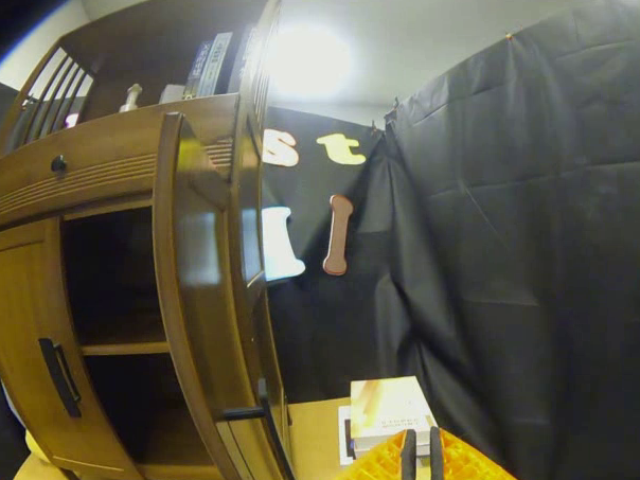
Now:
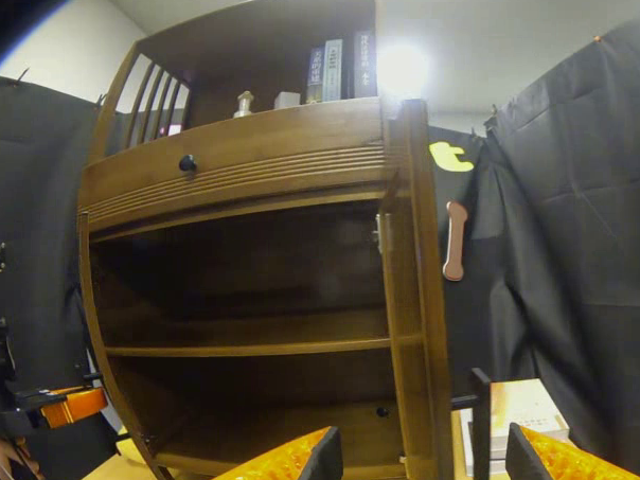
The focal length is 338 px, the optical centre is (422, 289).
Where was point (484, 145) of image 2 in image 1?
[382, 138]
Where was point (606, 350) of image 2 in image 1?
[488, 347]
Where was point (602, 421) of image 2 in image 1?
[491, 417]
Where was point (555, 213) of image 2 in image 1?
[441, 209]
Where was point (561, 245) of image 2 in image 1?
[444, 241]
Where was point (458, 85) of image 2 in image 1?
[375, 76]
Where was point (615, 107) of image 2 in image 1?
[512, 104]
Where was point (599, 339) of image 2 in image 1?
[480, 336]
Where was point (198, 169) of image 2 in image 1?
[67, 168]
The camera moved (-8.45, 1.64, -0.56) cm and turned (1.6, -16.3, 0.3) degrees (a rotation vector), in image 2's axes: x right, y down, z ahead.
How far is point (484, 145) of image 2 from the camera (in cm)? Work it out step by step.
Match in image 1: (382, 138)
Lens distortion: too large to triangulate
Depth by eye: about 164.7 cm
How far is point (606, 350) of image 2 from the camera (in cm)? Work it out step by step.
Match in image 1: (488, 347)
Lens distortion: too large to triangulate
Depth by eye: about 91.6 cm
